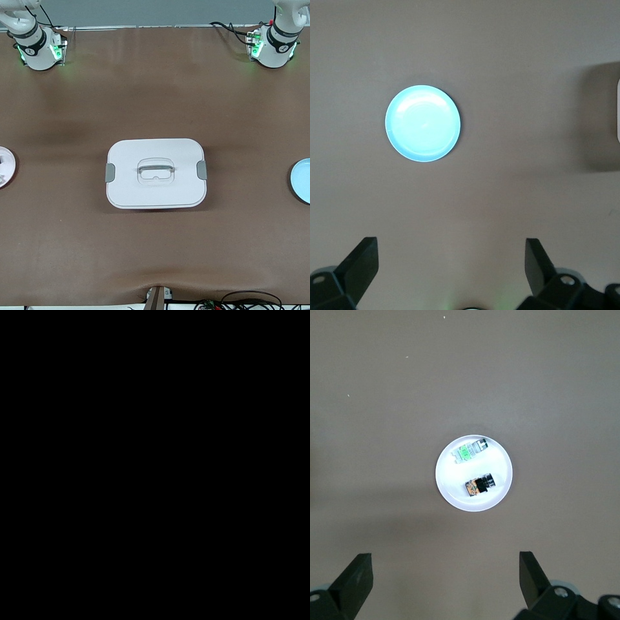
**Question:** The surface at column 492, row 491 and the pink plate at column 501, row 460: distance? Give it in centimetres.
**Answer:** 7.9 cm.

**Question:** What distance separates the pink plate at column 501, row 460 from the camera? Give it in centimetres.
**Answer:** 61.3 cm.

**Question:** How do the surface at column 384, row 456 and the surface at column 327, row 591 compare, which is closer to the camera?
**Answer:** The surface at column 327, row 591.

**Question:** Camera distance of the orange switch at column 478, row 483? Give it in centimetres.
**Answer:** 59.2 cm.

